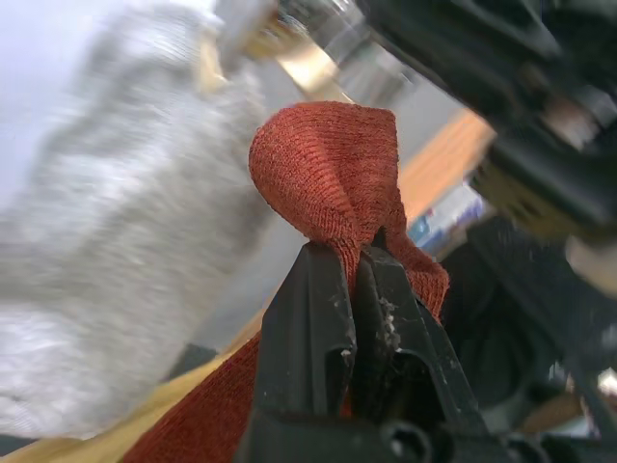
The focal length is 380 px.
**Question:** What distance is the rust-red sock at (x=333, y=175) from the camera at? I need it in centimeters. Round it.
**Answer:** Estimated at 10 centimeters.

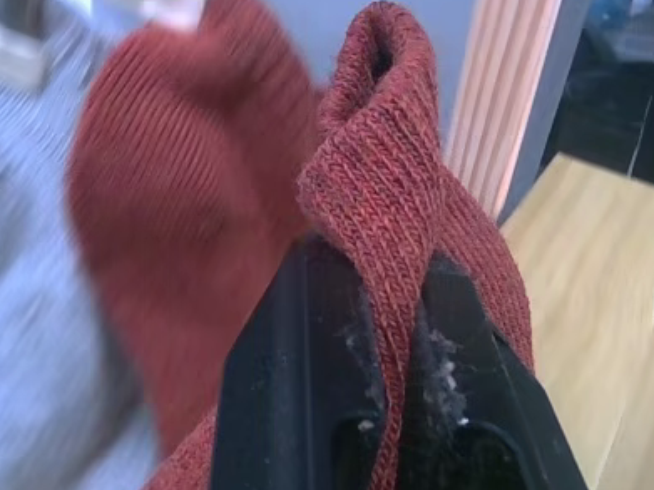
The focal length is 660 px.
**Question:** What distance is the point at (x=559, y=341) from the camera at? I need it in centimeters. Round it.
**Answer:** Estimated at 38 centimeters.

